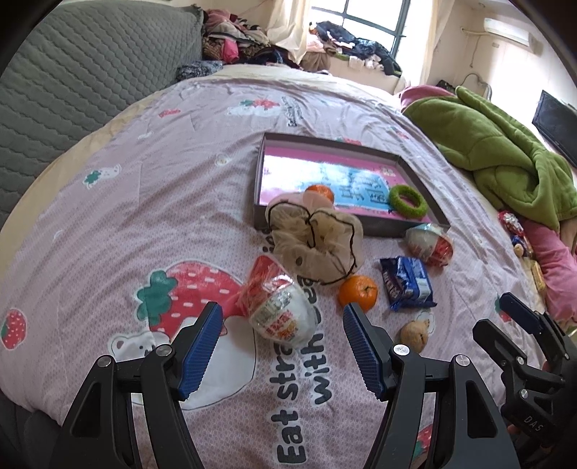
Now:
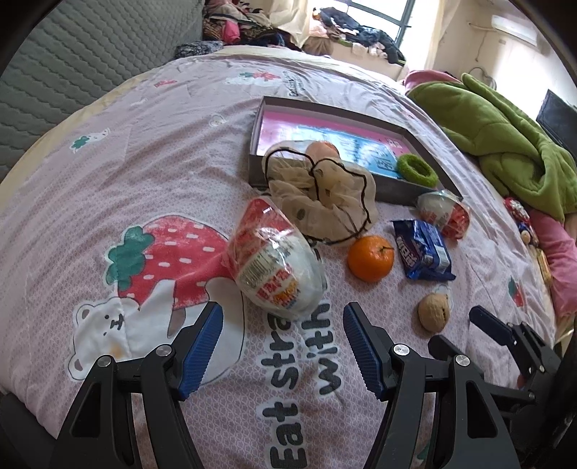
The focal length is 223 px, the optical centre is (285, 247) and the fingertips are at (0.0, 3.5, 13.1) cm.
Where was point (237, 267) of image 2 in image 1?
[249, 312]
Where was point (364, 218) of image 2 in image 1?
[352, 263]
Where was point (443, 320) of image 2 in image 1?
[421, 343]
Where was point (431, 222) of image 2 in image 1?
[416, 254]
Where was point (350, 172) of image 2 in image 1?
[341, 221]
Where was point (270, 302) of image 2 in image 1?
[275, 337]
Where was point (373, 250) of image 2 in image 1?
[359, 289]
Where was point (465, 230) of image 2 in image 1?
[449, 259]
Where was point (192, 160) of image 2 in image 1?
[202, 204]
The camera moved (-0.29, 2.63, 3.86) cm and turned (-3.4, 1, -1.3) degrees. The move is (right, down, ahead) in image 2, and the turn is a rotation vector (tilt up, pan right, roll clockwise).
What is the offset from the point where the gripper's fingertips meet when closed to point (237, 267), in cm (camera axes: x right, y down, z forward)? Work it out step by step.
Match in image 1: (249, 312)
Lens distortion: small
Without the rotation = (249, 312) rotated by (3.4, -1, 1.3) degrees = (244, 297)
Disparity in y = 297 - 267 = 30 px
Pixels from centre = 297 - 247 = 50 px
Depth = (focal length × move down - pixels from centre × move ahead) / disparity = (223 × 2.63 - 50 × 3.86) / 30 = (586.49 - 193) / 30 = 393.49 / 30 = 13.1 cm
Right of the camera = (x - centre x) × depth / focal length = (237 - 285) × 13.1 / 223 = -2.8 cm
Down from the camera = (y - centre y) × depth / focal length = (267 - 247) × 13.1 / 223 = 1.2 cm
From the fingertips = (right, down, depth) - fingertips = (-2.8, 1.2, 13.1) - (0.0, 3.5, 13.1) = (-2.8, -2.3, 0.0) cm
Between the fingers? no
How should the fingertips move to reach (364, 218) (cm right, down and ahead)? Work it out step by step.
Match in image 1: (352, 263)
Lens distortion: small
Without the rotation = (352, 263) rotated by (3.4, -1, 1.3) degrees = (347, 251)
Disparity in y = 251 - 218 = 33 px
Pixels from centre = 251 - 247 = 4 px
Depth = (focal length × move down - pixels from centre × move ahead) / disparity = (223 × 2.63 - 4 × 3.86) / 33 = (586.49 - 15.44) / 33 = 571.05 / 33 = 17.3 cm
Right of the camera ≈ 6.5 cm
Down from the camera ≈ -2.4 cm
From the fingertips = (right, down, depth) - fingertips = (6.5, -2.4, 17.3) - (0.0, 3.5, 13.1) = (6.5, -5.9, 4.2) cm
Between the fingers? no
